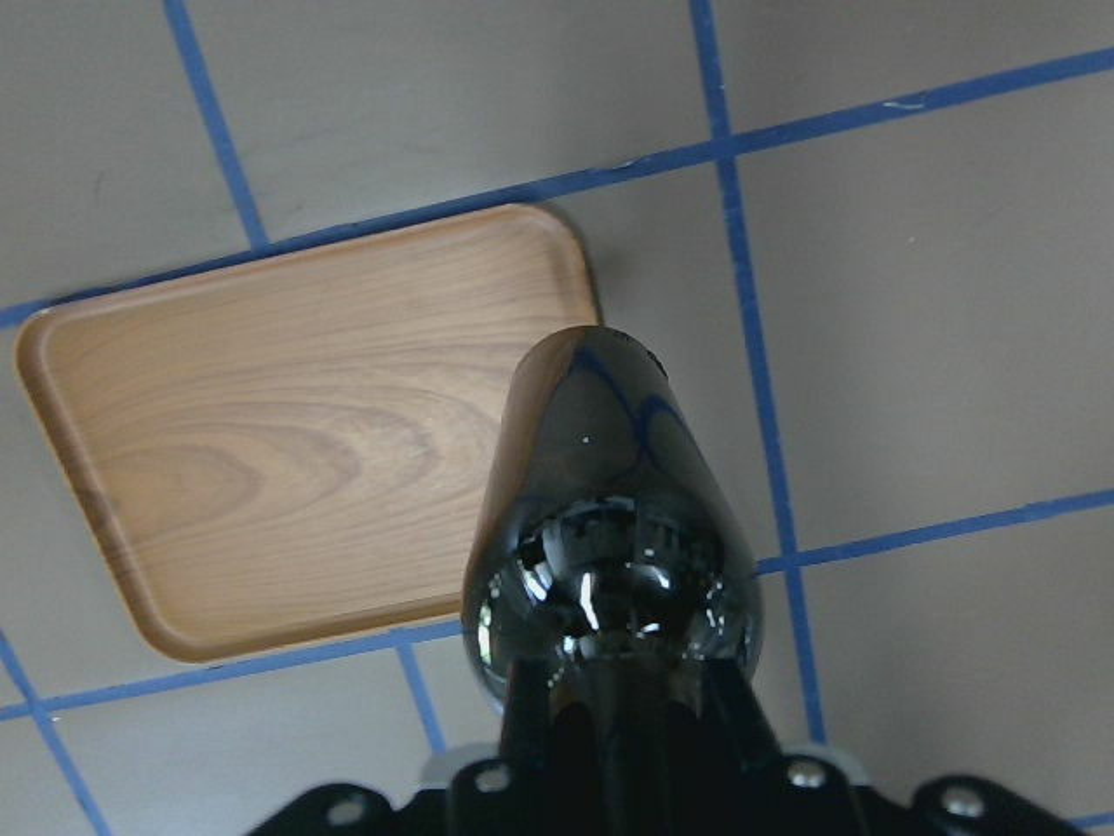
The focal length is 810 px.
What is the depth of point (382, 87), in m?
0.40
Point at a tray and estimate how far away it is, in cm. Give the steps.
Location: (272, 427)
Edges: (288, 255), (370, 630)
Size in pixels = sqrt((370 - 288)^2 + (630 - 255)^2) = 384 px
Real size ≈ 22.8 cm
Distance = focal length * real size / size in pixels = 810 * 22.8 / 384 = 48.1 cm
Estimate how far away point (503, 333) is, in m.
0.44
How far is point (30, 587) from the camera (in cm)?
48.8
